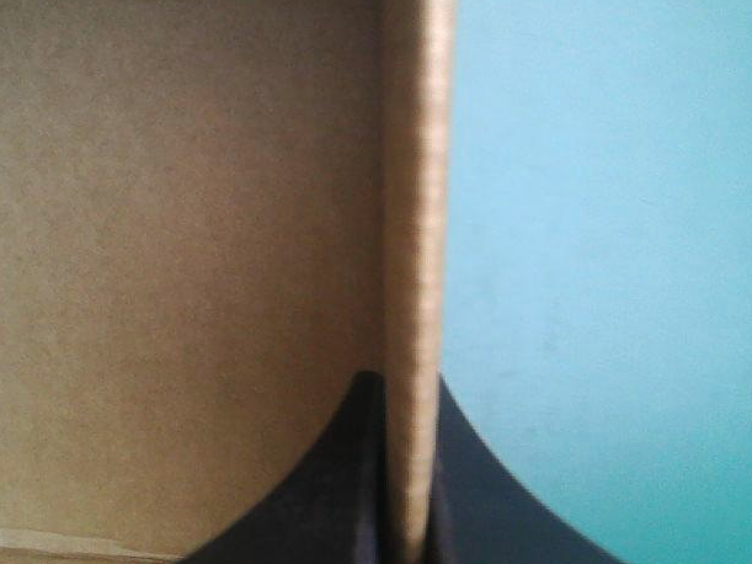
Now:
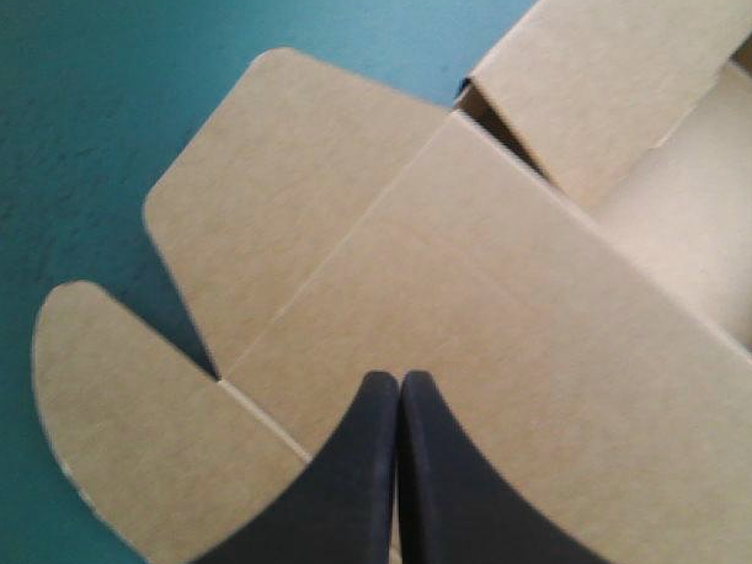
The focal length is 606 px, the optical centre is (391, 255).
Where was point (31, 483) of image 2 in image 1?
out of view
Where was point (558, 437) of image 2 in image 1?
out of view
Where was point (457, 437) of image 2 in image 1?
on the gripper
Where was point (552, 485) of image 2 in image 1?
out of view
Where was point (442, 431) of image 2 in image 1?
on the gripper
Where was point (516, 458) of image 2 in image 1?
out of view
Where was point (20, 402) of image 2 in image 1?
out of view
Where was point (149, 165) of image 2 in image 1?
out of view
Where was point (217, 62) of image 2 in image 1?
out of view
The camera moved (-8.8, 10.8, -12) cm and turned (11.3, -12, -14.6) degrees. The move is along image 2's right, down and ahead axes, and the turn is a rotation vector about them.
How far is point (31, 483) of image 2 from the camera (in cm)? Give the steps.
Match in image 1: out of view, so can't triangulate
Depth by eye ≈ 32.6 cm
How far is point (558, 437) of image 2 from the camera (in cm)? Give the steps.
Match in image 1: out of view, so can't triangulate
Depth by eye ≈ 27.6 cm
